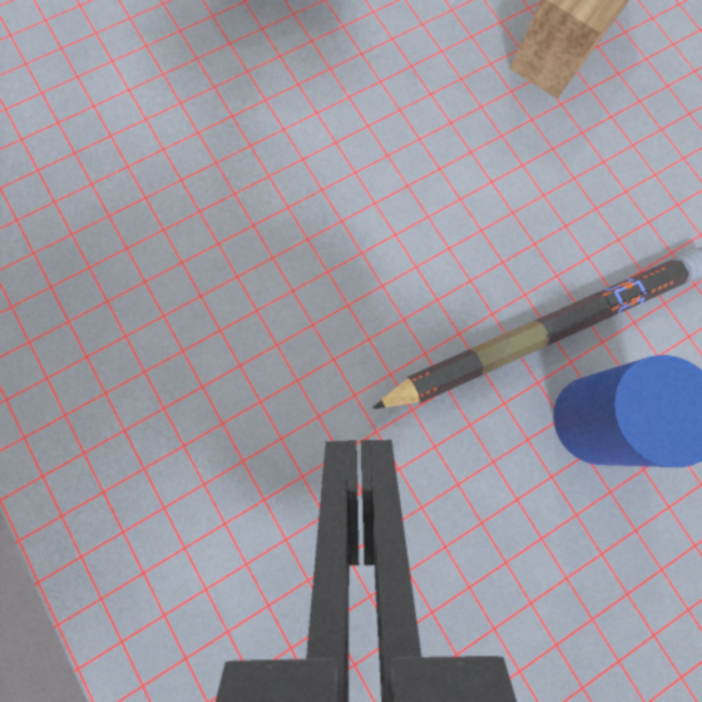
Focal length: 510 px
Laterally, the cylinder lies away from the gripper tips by 3 in right.
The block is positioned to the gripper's right.
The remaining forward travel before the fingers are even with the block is 4 in.
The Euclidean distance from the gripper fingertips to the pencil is 3 in.
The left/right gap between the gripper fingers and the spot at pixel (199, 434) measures 2 in left.
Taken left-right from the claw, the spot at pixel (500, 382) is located 2 in right.
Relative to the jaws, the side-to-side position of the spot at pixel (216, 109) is 2 in left.
